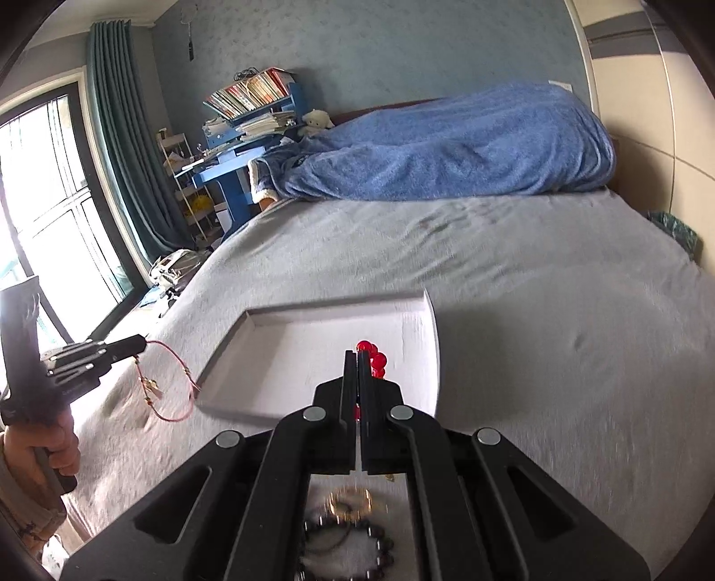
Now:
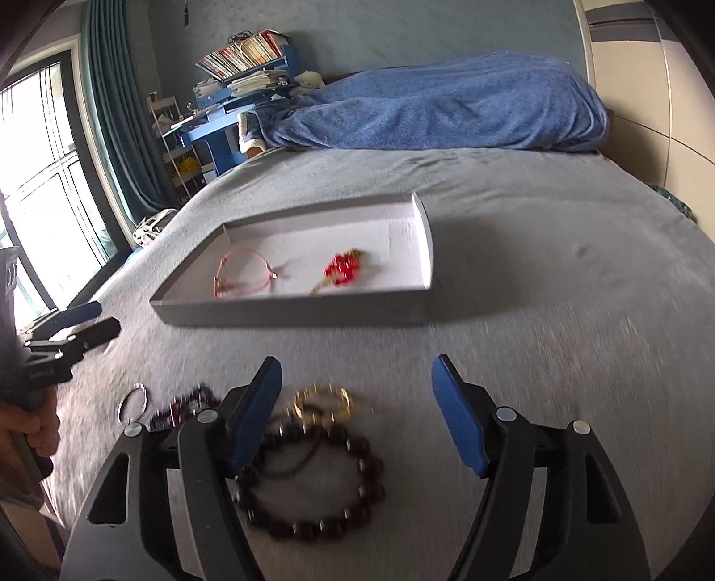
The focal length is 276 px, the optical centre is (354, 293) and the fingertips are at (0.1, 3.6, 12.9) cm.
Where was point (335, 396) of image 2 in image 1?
[359, 494]
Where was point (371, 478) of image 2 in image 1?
[385, 552]
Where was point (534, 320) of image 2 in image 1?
[521, 427]
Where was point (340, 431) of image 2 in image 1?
[364, 523]
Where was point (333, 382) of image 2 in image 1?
[357, 483]
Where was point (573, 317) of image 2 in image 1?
[556, 420]
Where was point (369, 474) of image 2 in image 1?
[383, 550]
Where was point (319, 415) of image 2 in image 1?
[348, 512]
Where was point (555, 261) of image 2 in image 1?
[552, 355]
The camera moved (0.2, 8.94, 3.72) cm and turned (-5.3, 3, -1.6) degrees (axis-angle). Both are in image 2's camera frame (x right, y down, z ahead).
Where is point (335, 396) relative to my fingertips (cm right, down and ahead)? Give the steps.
In image 1: (359, 494)
Lens distortion: too large to triangulate
Depth by eye ≈ 17.4 cm
Right of the camera ≈ -1.2 cm
Down from the camera ≈ 6.8 cm
Offset = (right, down, depth) - fingertips = (-1.2, 6.8, 17.4) - (0.1, 3.6, 12.9) = (-1.3, 3.2, 4.5) cm
Between the fingers? no
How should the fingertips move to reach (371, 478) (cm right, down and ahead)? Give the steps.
In image 1: (385, 552)
Lens distortion: too large to triangulate
Depth by eye ≈ 12.1 cm
Right of the camera ≈ 0.9 cm
Down from the camera ≈ 9.7 cm
Offset = (right, down, depth) - fingertips = (0.9, 9.7, 12.1) - (0.1, 3.6, 12.9) = (0.8, 6.1, -0.8) cm
Between the fingers? no
